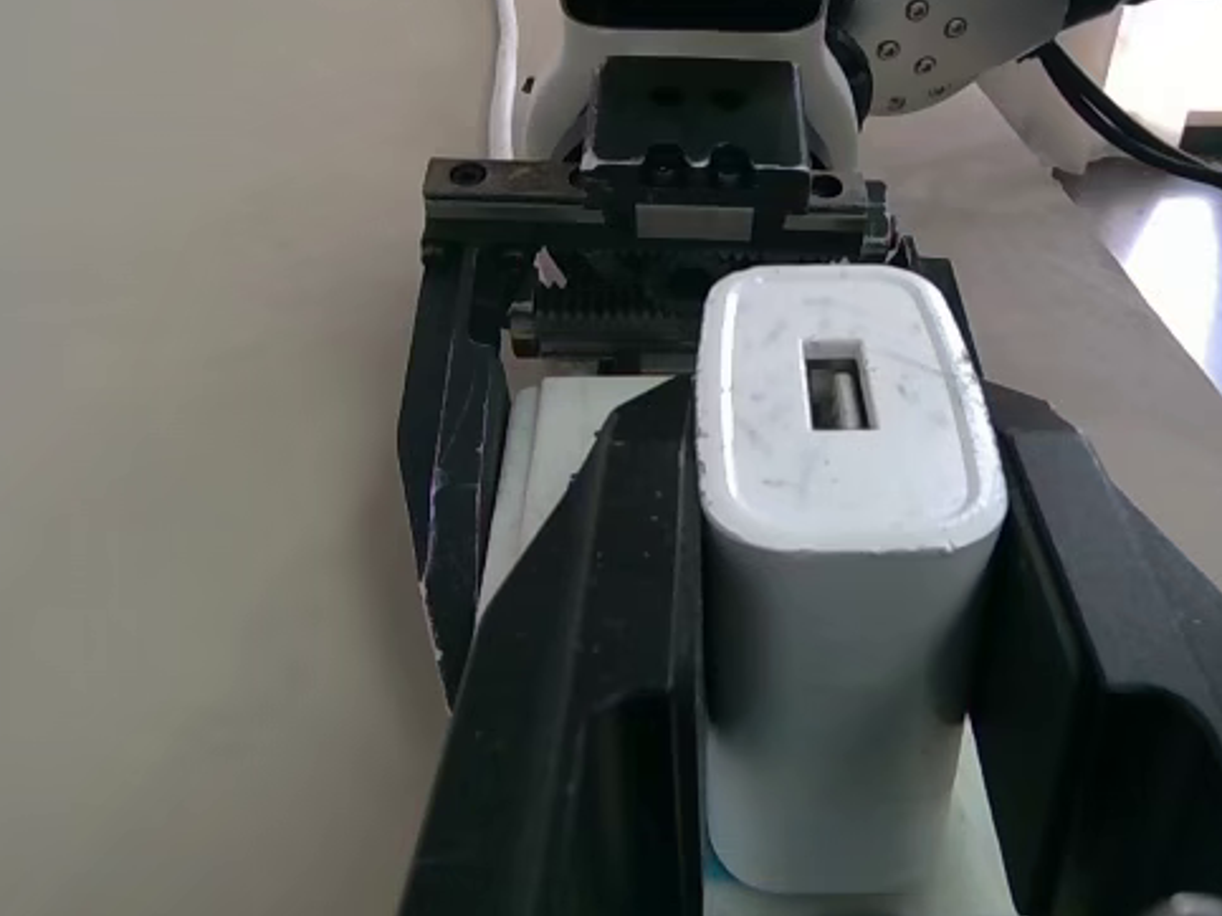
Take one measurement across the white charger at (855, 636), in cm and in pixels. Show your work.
Physical span ~ 5.6 cm
Edges: (843, 267), (864, 892)
Span in pixels = sqrt((864 - 843)**2 + (892 - 267)**2) = 625 px
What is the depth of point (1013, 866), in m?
0.071
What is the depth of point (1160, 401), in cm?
21.3
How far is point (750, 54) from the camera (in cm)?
16.5
